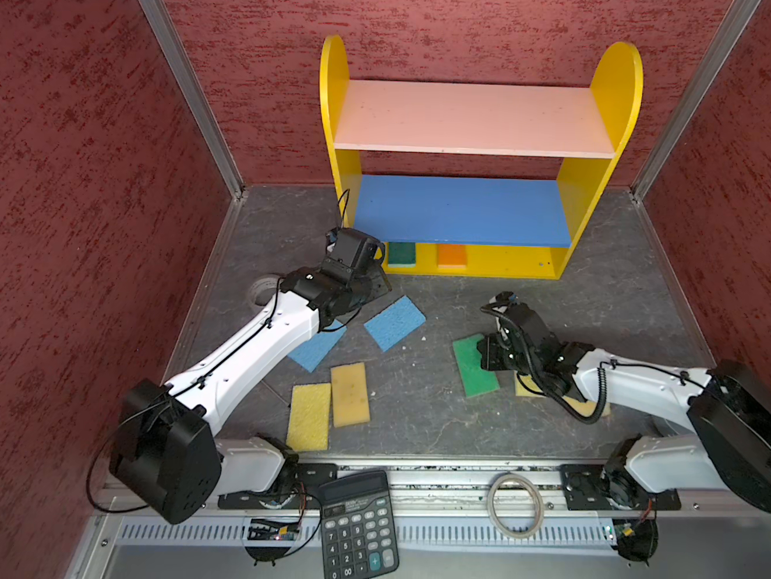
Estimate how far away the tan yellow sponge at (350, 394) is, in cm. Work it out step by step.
Endpoints: (348, 364), (352, 425)
Actual span: about 11.6 cm
Span in pixels = sqrt((352 - 348)^2 + (425 - 364)^2) = 61 px
Focal length: about 420 px
Distance from the camera = focal length * actual span / span in pixels = 420 * 11.6 / 61 = 79.9 cm
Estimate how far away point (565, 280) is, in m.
1.034
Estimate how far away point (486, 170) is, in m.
1.224
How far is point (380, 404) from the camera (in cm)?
84.7
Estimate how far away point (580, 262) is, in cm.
107.9
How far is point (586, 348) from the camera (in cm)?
64.9
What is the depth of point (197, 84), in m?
1.014
